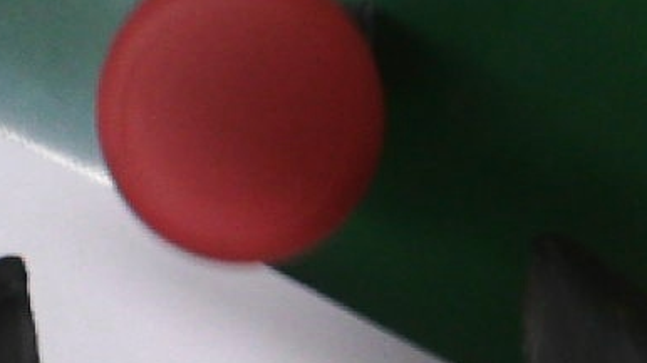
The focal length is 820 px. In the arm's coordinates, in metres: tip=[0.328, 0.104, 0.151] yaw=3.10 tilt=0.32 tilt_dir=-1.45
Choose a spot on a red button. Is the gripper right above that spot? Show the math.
Red button: pixel (240, 106)
Going straight down, the gripper lands at: (305, 215)
Gap right in the image ≈ -0.004 m
Gap up in the image ≈ 0.030 m
Image right, in the arm's axes = (cos(yaw), sin(yaw)) = (cos(3.10), sin(3.10)) = (-0.999, 0.042)
Image up, in the arm's axes = (-sin(yaw), cos(yaw)) = (-0.042, -0.999)
Move = gap right × image right + gap up × image up = -0.004 × (-0.999, 0.042) + 0.030 × (-0.042, -0.999) = (0.003, -0.030) m
New position = tip + move = (0.328, 0.104) + (0.003, -0.030) = (0.331, 0.074) m
Length of the move = √(0.003² + (-0.030)²) = 0.030 m
Lined up (within 0.02 m)? 0.030 ≥ 0.02, so no
